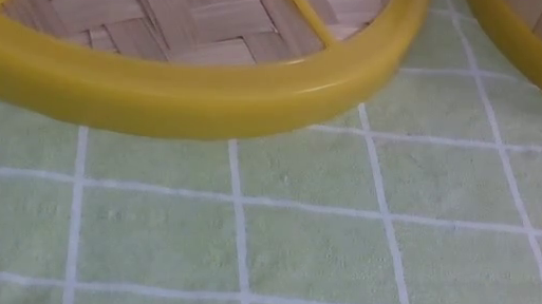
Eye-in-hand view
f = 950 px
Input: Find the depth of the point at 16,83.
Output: About 28 cm.
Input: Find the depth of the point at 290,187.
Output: About 29 cm.
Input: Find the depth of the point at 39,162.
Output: About 27 cm.
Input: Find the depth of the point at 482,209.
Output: About 31 cm.
